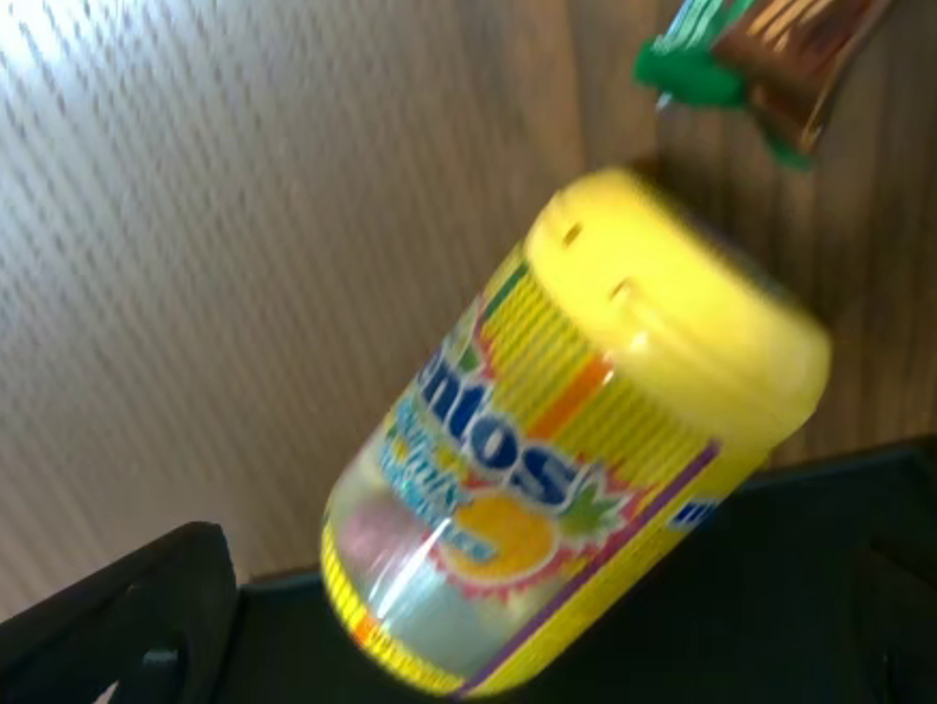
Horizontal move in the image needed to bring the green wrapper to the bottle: left.
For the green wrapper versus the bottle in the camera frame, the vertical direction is up.
